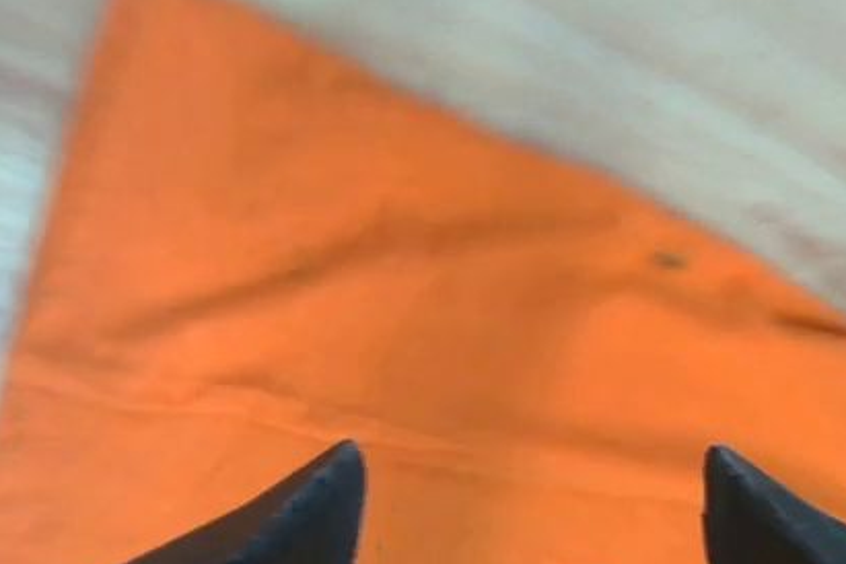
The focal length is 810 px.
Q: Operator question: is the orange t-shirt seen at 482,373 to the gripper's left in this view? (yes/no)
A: Yes
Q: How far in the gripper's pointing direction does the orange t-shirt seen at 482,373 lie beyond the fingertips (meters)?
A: 0.121 meters
